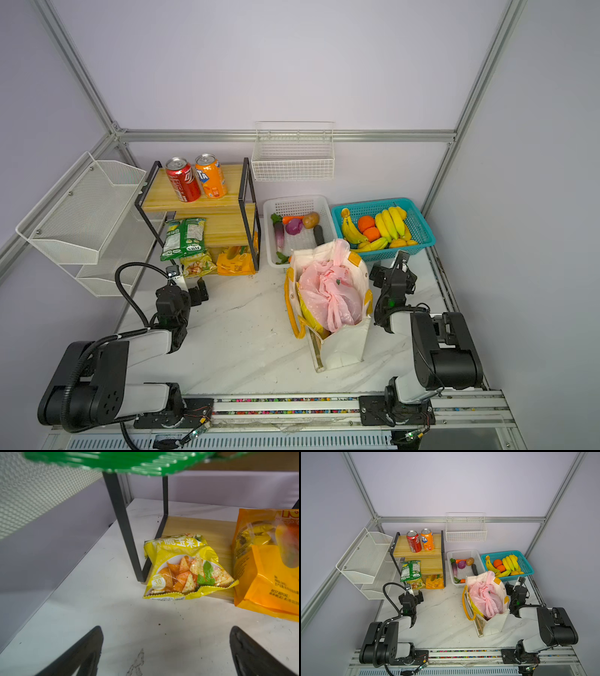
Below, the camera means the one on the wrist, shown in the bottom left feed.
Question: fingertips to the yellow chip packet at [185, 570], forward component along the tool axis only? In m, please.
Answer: 0.085 m

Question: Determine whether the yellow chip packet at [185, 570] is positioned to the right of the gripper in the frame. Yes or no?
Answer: yes

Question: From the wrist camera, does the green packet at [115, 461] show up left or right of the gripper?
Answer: left

